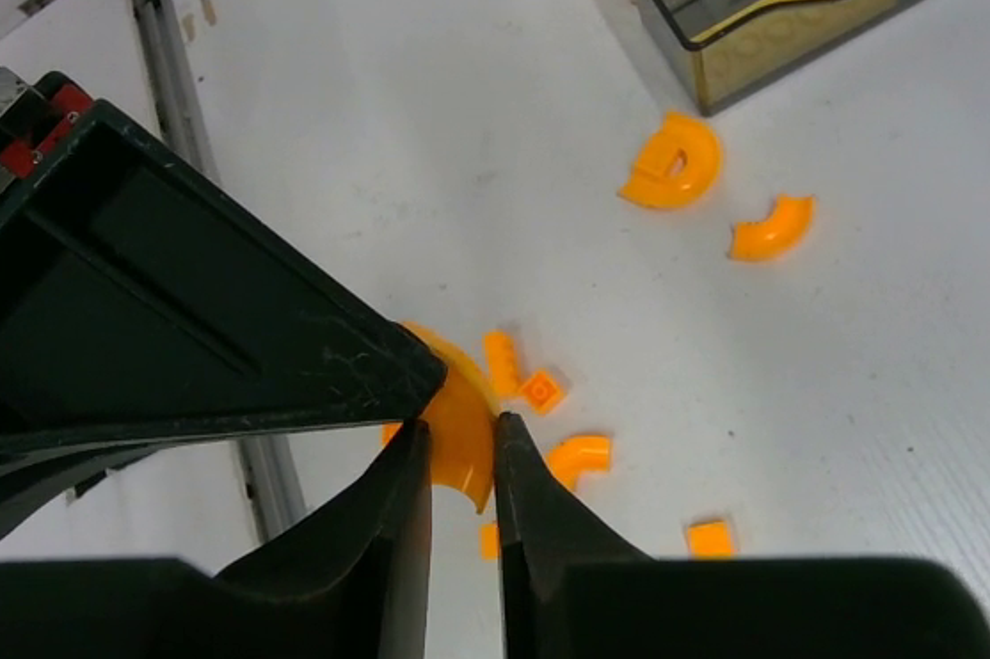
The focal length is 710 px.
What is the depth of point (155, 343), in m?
0.134
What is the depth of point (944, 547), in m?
0.273
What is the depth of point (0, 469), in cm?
13.3
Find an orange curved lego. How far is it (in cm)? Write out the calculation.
Location: (759, 242)
Opposite edges: (734, 257), (813, 202)
Apparent span = √((813 - 734)² + (257 - 202)²) = 96 px
Actual span ≈ 4.2 cm
Distance = focal length × actual span / apparent span = 710 × 4.2 / 96 = 31.1 cm
